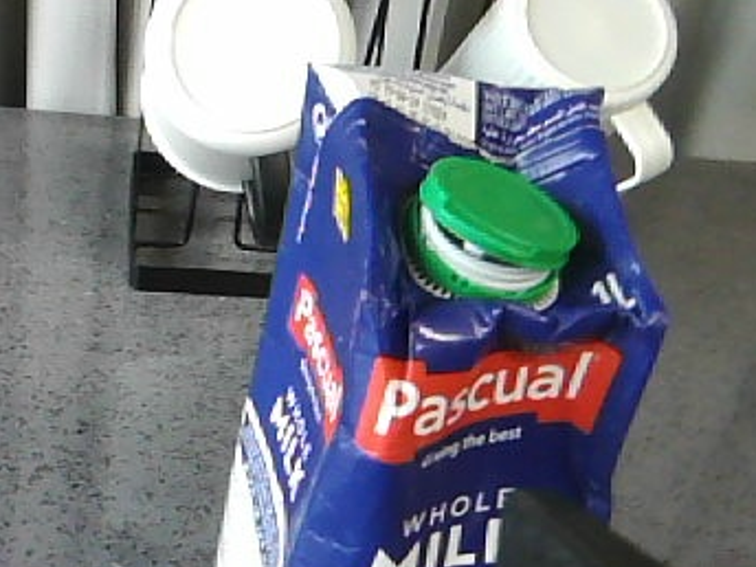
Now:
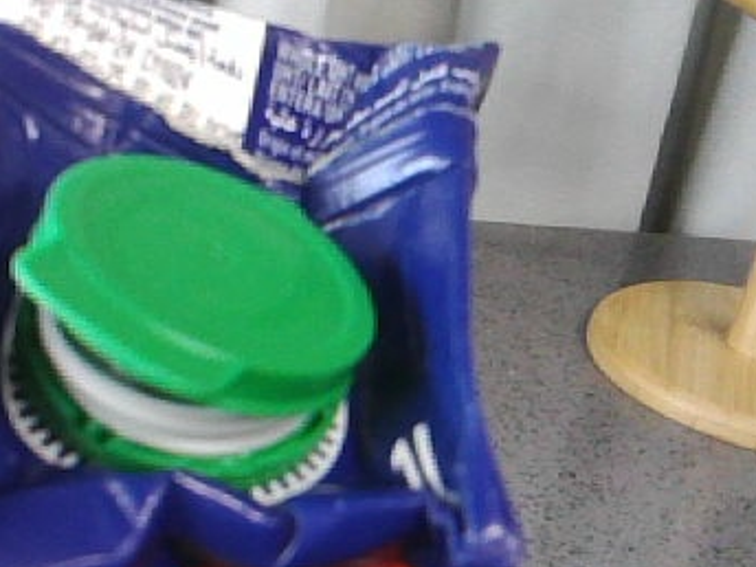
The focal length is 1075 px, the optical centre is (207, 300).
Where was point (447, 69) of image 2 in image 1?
moved
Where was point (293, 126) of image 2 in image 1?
moved
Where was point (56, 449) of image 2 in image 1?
moved
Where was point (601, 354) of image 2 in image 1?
out of view
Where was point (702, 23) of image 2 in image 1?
out of view
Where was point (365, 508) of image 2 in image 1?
on the gripper
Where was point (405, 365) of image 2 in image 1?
on the gripper
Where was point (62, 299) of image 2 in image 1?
moved
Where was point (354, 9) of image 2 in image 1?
out of view
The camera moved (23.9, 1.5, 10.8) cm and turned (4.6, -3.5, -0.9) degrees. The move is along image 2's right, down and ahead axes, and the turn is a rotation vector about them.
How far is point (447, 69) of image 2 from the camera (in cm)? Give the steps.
Same point in image 1: it moved, so can't triangulate
Estimated depth ≈ 9.1 cm
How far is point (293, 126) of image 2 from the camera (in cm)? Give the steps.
Same point in image 1: it moved, so can't triangulate
Estimated depth ≈ 9.8 cm
